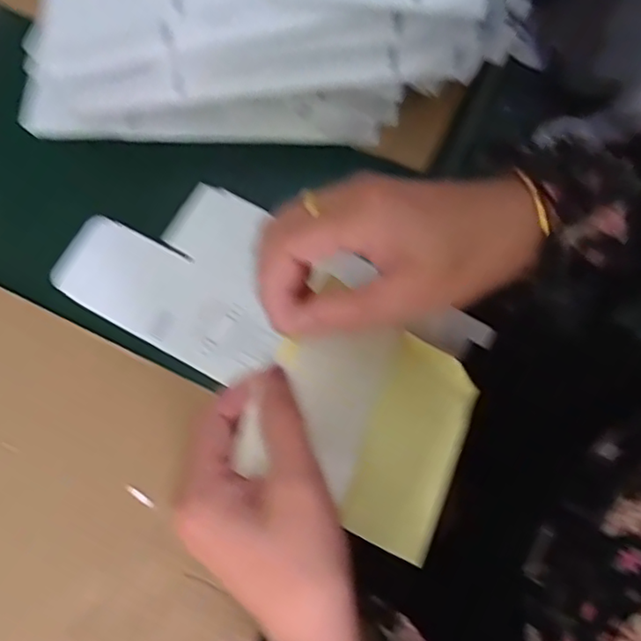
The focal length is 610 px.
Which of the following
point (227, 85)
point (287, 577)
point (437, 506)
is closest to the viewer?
point (287, 577)

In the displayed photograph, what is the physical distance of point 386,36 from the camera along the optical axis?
37.4cm

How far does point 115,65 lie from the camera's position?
0.396m

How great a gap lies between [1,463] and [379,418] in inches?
9.74

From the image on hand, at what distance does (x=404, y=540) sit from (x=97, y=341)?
0.780ft

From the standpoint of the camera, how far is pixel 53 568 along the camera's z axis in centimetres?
36.9

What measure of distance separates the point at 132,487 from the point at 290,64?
286mm

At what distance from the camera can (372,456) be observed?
0.332m

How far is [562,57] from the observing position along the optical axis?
4.000ft

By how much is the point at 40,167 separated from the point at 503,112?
1.045 meters

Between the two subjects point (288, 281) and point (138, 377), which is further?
point (138, 377)

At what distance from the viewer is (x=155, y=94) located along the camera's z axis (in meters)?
0.418

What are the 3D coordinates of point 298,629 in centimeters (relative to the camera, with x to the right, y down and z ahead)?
(-1.0, 13.6, 26.7)

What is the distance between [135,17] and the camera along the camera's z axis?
15.05 inches

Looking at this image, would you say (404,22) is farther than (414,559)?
Yes

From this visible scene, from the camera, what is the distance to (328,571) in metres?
0.269

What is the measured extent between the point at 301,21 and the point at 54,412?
29.3cm

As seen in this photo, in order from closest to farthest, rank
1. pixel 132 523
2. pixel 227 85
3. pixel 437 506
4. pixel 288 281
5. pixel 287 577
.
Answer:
pixel 287 577, pixel 288 281, pixel 437 506, pixel 132 523, pixel 227 85

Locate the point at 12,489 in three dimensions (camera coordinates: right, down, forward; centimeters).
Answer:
(-19.6, 10.8, 38.8)

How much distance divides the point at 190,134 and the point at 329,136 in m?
0.103

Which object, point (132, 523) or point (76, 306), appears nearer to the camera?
point (132, 523)

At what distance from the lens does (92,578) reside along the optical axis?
1.195 feet

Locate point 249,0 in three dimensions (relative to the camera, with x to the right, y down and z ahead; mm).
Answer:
(-43, -192, 366)
